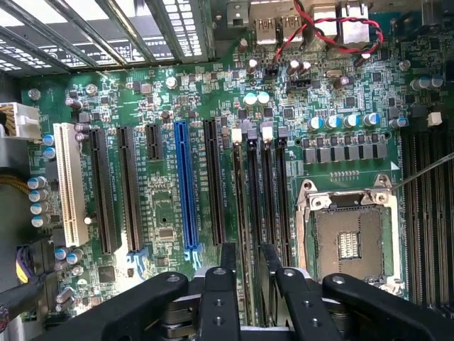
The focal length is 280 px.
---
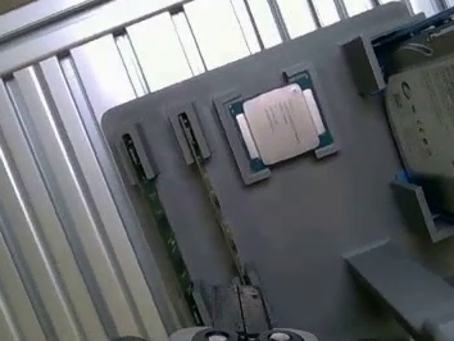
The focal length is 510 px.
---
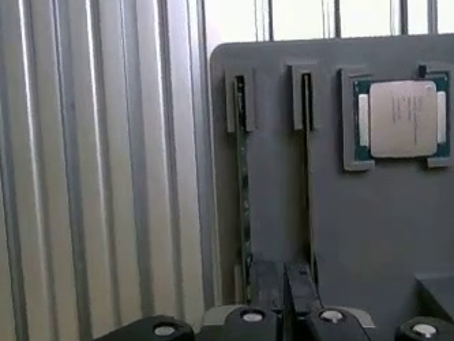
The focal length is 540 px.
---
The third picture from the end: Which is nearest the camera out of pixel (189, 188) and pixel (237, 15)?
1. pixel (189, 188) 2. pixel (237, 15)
2

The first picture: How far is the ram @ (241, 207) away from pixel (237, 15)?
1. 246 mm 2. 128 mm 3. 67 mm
2

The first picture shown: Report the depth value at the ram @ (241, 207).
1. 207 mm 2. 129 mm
1

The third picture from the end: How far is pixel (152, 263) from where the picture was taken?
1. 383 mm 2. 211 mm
2

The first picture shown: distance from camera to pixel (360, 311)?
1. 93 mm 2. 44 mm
1

